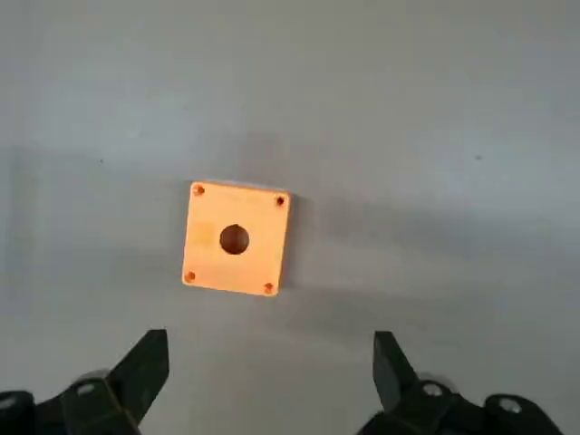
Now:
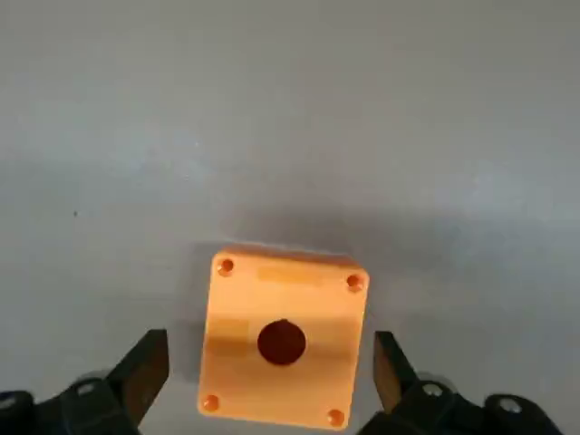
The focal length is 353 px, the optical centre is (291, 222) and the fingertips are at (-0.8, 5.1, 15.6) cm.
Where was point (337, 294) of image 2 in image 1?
[270, 208]
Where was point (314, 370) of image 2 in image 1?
[255, 256]
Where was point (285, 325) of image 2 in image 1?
[237, 230]
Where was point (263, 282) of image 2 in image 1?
[222, 200]
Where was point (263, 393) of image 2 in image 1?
[223, 271]
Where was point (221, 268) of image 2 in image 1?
[196, 191]
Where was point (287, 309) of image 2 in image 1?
[238, 217]
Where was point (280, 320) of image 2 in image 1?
[233, 224]
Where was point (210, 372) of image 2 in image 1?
[189, 258]
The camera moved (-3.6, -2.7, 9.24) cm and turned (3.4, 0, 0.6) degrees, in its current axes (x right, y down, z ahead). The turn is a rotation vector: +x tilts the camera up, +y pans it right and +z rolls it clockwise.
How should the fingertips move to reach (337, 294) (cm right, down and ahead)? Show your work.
Match in image 1: (270, 208)
Lens distortion: small
Without the rotation = (270, 208) rotated by (-3.4, 0, -0.6) degrees = (270, 229)
Disparity in x = 270 - 337 = -67 px
Pixels from centre = 270 - 291 = -21 px
Depth = (focal length · move right - pixels from centre · move ahead) / disparity = (353 · (-3.6) - (-21) · 9.24) / (-67) = (-1270.8 - (-194.04)) / (-67) = -1076.76 / (-67) = 16.1 cm
Right of the camera = (x - centre x) · depth / focal length = (337 - 291) · 16.1 / 353 = 2.1 cm
Down from the camera = (y - centre y) · depth / focal length = (294 - 222) · 16.1 / 353 = 3.3 cm
Offset = (right, down, depth) - fingertips = (2.1, 3.3, 16.1) - (-0.8, 5.1, 15.6) = (2.9, -1.8, 0.5) cm
Between the fingers? maybe
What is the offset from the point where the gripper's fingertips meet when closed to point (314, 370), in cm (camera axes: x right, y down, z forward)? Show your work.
Match in image 1: (255, 256)
Lens distortion: small
Without the rotation = (255, 256) rotated by (-3.4, 0, -0.6) degrees = (255, 278)
Disparity in y = 278 - 370 = -92 px
Pixels from centre = 278 - 222 = 56 px
Depth = (focal length · move down - pixels from centre · move ahead) / disparity = (353 · (-2.7) - 56 · 9.24) / (-92) = (-953.1 - 517.44) / (-92) = -1470.54 / (-92) = 16.0 cm
Right of the camera = (x - centre x) · depth / focal length = (314 - 291) · 16.0 / 353 = 1.0 cm
Down from the camera = (y - centre y) · depth / focal length = (370 - 222) · 16.0 / 353 = 6.7 cm
Offset = (right, down, depth) - fingertips = (1.0, 6.7, 16.0) - (-0.8, 5.1, 15.6) = (1.8, 1.6, 0.4) cm
Between the fingers? maybe
